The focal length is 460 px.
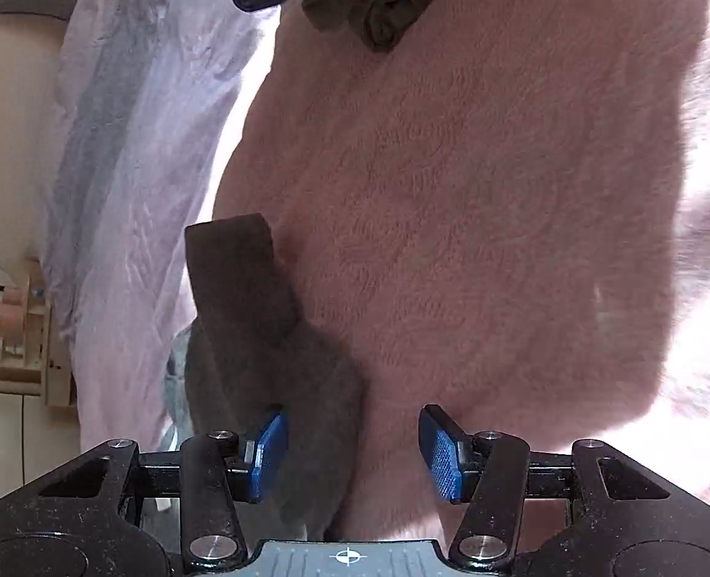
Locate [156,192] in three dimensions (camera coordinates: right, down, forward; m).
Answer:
(-0.245, -0.121, 0.524)

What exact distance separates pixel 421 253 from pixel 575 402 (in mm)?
93

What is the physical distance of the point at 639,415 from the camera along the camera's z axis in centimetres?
10.8

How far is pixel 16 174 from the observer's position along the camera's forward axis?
1.40 m

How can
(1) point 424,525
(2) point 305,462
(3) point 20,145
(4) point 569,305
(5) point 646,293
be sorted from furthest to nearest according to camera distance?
(3) point 20,145 > (2) point 305,462 > (1) point 424,525 > (4) point 569,305 > (5) point 646,293

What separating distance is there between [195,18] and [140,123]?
0.863 feet

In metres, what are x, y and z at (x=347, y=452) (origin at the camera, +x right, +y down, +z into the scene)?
(-0.003, 0.070, 0.188)

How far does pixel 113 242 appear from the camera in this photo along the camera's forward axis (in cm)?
75.5

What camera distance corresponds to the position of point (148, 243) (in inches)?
21.01

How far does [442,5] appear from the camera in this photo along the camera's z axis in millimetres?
198

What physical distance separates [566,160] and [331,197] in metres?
0.14

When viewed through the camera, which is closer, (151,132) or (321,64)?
(321,64)

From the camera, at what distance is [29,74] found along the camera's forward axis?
1.23 metres

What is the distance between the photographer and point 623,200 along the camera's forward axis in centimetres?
11.9

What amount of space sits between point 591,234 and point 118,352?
2.148ft

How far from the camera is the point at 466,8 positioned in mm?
183

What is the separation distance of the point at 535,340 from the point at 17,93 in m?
1.86

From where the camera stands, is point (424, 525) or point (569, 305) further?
point (424, 525)

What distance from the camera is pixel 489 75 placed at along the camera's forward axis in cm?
17.1

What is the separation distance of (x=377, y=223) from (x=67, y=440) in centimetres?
228.7

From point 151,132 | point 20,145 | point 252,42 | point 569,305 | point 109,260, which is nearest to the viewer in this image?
point 569,305

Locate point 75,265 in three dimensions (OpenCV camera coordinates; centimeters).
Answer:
(-78.1, -7.1, 111.0)

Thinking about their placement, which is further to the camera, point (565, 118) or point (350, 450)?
point (350, 450)
